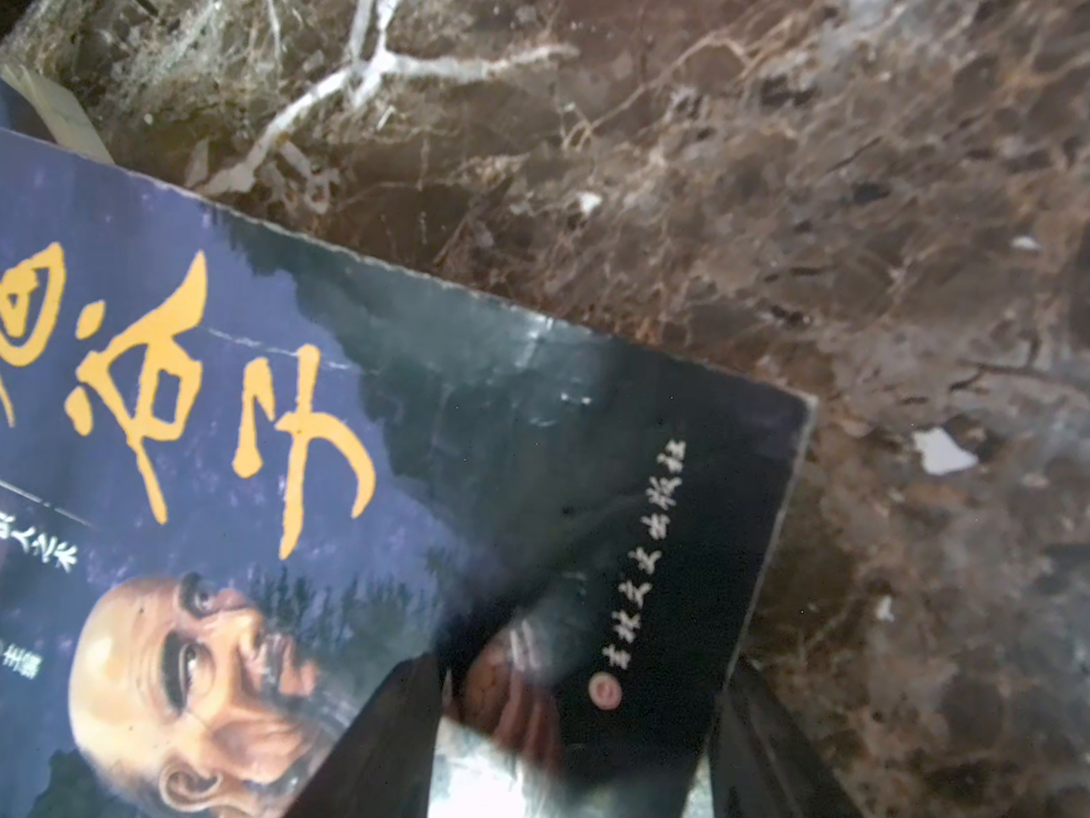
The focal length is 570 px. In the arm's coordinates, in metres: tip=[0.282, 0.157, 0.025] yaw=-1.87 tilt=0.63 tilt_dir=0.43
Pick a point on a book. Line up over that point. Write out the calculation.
Book: at (165, 456)
Spot straight below the gripper: (559, 689)
Offset right in the picture ≈ -0.077 m
Offset up in the picture ≈ 0.034 m
Picture right, in the arm's axes = (cos(yaw), sin(yaw)) = (cos(-1.87), sin(-1.87)) = (-0.295, -0.956)
Picture up, in the arm's axes = (-sin(yaw), cos(yaw)) = (0.956, -0.295)
Move = offset right × picture right + offset up × picture up = -0.077 × (-0.295, -0.956) + 0.034 × (0.956, -0.295) = (0.055, 0.064) m
Target = tip + move = (0.282, 0.157) + (0.055, 0.064) = (0.337, 0.221) m
Length of the move = √(0.055² + 0.064²) = 0.084 m
Lined up before the move (within 0.02 m)? 0.084 ≥ 0.02, so no
